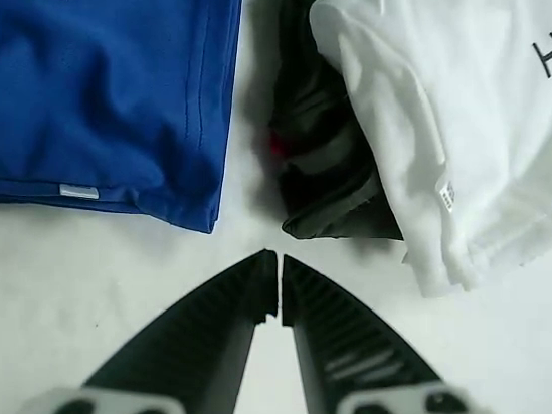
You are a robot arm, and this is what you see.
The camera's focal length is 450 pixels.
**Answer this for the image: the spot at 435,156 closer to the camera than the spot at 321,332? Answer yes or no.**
no

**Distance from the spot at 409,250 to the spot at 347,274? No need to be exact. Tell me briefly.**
Looks like 5 cm.

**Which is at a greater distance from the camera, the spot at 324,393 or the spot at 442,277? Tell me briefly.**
Farther: the spot at 442,277

